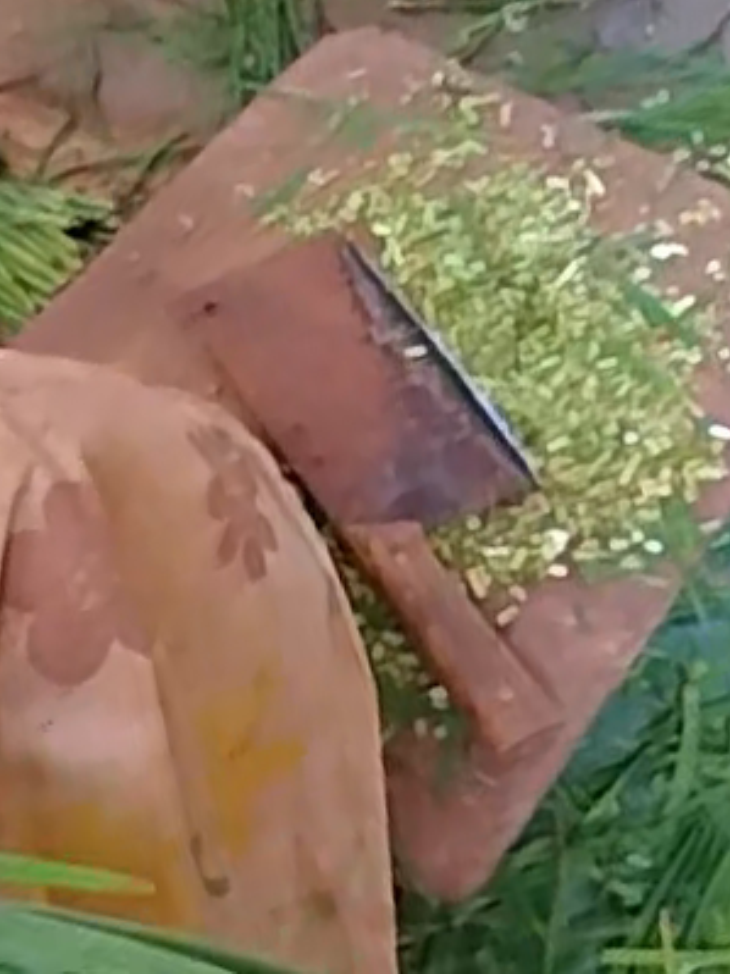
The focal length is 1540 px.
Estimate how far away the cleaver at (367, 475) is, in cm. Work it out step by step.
Edges: (227, 271), (551, 716)
Actual span ≈ 25.1 cm
Apparent span = √((551 - 227)² + (716 - 271)²) = 550 px
Distance = focal length × actual span / apparent span = 1540 × 25.1 / 550 = 70.3 cm
